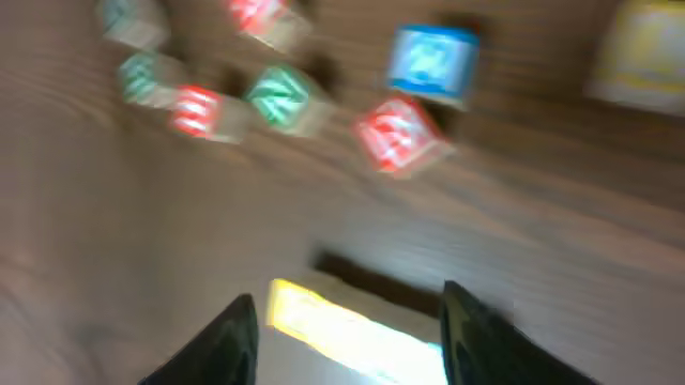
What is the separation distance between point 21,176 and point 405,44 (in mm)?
462

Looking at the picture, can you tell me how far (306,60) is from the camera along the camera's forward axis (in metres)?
0.22

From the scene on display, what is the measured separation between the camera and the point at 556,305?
166 millimetres

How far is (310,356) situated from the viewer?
22.9cm

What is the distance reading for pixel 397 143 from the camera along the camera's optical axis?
0.549 ft

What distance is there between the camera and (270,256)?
241 millimetres

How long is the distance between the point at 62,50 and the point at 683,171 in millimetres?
494

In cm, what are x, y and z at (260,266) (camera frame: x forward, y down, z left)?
(24.5, 5.4, 5.5)

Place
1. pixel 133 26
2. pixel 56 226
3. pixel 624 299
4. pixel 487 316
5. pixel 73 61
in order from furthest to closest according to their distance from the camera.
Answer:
pixel 56 226, pixel 73 61, pixel 133 26, pixel 624 299, pixel 487 316

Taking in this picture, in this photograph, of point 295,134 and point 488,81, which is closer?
point 488,81

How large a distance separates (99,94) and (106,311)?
0.682 ft

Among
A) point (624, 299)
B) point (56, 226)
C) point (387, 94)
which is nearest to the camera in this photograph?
point (624, 299)

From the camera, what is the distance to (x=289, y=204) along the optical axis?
23.3cm

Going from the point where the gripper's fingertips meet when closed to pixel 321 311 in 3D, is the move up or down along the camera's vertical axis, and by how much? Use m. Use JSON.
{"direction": "down", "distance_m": 0.031}

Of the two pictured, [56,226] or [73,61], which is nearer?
[73,61]

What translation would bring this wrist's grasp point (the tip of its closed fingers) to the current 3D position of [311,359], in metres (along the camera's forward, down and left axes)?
(0.133, 0.077, 0.018)

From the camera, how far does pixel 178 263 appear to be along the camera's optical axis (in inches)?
11.16

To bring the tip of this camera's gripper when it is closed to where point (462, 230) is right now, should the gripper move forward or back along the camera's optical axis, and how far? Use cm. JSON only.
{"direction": "forward", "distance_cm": 8.9}

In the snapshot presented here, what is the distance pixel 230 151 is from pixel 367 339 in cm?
16.1

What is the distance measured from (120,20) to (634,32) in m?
0.31

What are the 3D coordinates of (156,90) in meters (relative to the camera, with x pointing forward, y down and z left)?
(0.250, -0.073, 0.132)

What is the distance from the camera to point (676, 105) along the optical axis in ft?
0.44

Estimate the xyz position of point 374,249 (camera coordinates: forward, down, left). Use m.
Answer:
(0.207, 0.035, -0.021)

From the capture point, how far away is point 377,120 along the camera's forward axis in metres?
0.17

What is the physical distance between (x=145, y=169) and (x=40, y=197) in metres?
0.18

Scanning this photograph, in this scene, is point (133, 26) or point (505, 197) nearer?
point (505, 197)

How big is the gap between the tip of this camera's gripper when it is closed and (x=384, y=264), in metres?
0.11
